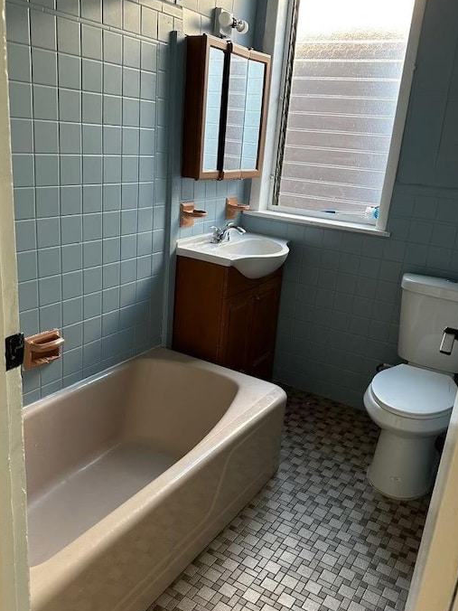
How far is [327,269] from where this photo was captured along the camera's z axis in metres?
2.99

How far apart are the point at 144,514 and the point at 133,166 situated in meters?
1.40

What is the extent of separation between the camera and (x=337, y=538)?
6.87ft

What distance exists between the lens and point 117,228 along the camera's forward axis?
2.25m

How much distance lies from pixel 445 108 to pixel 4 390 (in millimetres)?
2412

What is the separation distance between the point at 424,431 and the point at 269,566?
2.74 ft

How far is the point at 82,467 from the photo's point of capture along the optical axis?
7.38ft

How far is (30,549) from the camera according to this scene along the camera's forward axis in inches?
70.4

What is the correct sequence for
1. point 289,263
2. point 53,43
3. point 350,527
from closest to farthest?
point 53,43
point 350,527
point 289,263

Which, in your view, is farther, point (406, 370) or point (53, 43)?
point (406, 370)

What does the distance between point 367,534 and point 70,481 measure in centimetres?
123

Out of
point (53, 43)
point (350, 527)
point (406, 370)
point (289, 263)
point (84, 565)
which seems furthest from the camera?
point (289, 263)

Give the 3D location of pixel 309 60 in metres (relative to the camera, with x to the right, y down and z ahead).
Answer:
(0.44, -1.35, 2.97)

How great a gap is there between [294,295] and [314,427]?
77 cm

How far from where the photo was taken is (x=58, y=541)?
6.05ft

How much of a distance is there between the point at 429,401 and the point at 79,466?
152cm

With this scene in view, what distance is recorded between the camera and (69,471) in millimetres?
2195

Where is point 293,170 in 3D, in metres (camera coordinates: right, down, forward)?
(0.38, -0.80, 3.16)

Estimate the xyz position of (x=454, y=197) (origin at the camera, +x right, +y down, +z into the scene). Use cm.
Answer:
(109, -52, 259)

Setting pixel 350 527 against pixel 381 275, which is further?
pixel 381 275

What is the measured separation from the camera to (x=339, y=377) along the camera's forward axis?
3.11m

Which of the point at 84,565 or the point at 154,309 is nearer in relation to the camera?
the point at 84,565

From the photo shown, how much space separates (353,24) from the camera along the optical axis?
2816 mm
